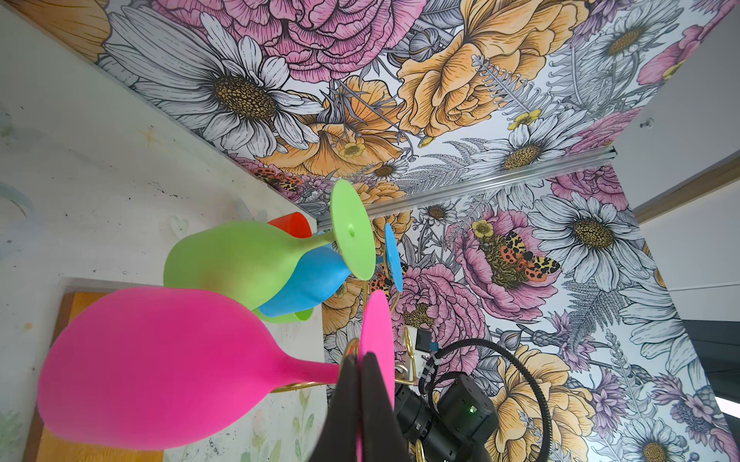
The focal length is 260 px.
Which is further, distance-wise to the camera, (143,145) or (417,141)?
(417,141)

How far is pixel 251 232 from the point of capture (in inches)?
8.34

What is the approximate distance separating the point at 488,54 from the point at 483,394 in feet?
1.696

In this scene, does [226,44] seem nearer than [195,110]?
Yes

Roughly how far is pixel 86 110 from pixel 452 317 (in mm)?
885

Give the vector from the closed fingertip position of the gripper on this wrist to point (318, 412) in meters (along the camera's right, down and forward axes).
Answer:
(-0.115, 0.433, 0.613)

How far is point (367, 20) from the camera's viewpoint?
0.369 meters

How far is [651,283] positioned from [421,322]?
1.973 ft

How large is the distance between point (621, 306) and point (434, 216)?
53.2cm

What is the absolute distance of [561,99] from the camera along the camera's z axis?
570 millimetres

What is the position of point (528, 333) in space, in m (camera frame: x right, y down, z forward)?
(0.471, 0.292, 0.730)

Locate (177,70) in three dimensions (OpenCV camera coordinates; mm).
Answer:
(-278, -217, 396)

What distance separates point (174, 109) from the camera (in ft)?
1.507

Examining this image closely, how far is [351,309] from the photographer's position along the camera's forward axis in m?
0.899

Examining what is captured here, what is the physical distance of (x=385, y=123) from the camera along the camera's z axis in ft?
1.855

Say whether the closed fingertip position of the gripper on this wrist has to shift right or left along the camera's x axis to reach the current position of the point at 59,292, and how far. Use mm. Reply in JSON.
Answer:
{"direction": "left", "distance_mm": 321}

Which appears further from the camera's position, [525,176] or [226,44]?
[525,176]

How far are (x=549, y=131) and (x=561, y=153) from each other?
0.158 metres

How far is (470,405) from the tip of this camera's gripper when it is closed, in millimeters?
368

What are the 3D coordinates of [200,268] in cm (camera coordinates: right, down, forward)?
(-12.4, 3.4, 20.2)

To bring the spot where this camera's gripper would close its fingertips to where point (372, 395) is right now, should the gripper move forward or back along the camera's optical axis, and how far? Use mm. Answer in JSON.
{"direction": "back", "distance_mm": 22}

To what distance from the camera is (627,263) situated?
2.301ft

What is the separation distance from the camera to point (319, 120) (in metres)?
0.532

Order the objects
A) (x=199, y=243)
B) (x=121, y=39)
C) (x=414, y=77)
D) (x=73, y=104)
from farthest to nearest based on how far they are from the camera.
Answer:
(x=414, y=77) → (x=121, y=39) → (x=73, y=104) → (x=199, y=243)

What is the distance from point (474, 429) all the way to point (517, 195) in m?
0.677

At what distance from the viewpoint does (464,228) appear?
0.855 m

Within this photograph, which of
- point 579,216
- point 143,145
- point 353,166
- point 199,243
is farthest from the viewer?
point 579,216
